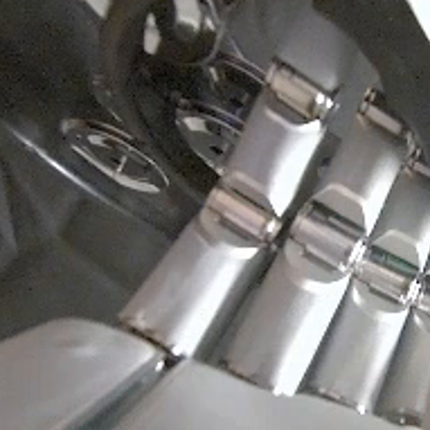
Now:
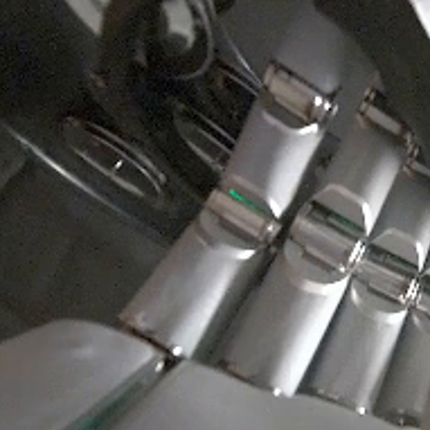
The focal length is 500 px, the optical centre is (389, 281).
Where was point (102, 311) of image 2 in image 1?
hidden
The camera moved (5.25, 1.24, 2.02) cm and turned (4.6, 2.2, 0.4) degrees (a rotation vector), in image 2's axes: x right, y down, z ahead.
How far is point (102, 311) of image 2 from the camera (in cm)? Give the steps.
Match in image 1: hidden, so can't triangulate
Depth ≈ 45.2 cm
